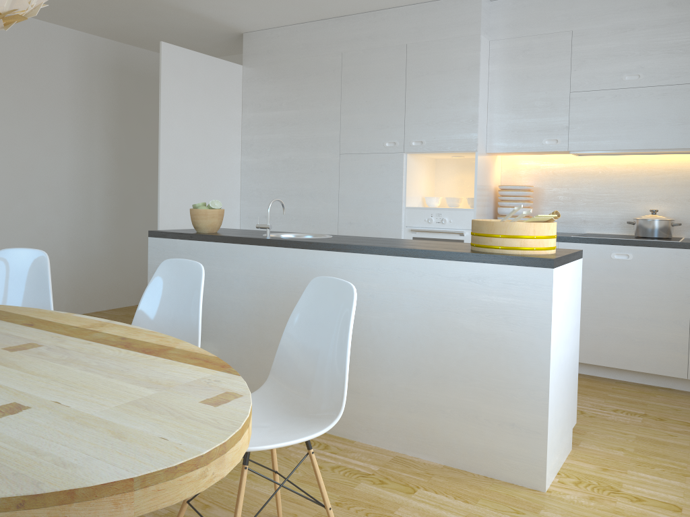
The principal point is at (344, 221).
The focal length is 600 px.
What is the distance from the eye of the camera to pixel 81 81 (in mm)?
5670

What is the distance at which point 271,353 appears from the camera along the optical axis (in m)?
3.15

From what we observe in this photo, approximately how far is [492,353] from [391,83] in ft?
9.20

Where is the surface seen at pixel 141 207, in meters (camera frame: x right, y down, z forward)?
(-2.15, -0.14, 6.33)

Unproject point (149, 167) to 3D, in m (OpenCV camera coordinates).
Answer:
(-2.09, -0.58, 6.40)

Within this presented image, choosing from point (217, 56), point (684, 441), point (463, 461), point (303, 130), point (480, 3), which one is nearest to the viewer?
point (463, 461)

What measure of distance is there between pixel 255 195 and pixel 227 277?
7.54 feet

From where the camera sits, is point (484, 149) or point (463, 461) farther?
point (484, 149)

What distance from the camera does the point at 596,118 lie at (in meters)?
4.15

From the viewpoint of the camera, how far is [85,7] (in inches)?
194

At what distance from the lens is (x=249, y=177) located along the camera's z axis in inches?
219

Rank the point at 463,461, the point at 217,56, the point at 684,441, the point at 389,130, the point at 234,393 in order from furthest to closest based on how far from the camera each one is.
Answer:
the point at 217,56
the point at 389,130
the point at 684,441
the point at 463,461
the point at 234,393

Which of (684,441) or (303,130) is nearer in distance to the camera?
(684,441)

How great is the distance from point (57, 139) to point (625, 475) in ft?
17.0

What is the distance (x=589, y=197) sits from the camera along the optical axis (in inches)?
179

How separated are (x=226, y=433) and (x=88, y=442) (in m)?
0.24

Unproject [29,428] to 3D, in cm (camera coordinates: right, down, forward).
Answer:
(-59, 39, 111)

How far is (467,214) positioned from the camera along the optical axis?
14.6ft

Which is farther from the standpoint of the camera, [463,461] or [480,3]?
[480,3]

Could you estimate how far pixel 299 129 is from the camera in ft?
17.2

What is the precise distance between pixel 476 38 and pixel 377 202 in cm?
146

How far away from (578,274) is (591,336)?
1.41 meters

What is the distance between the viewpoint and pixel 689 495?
2.42 m
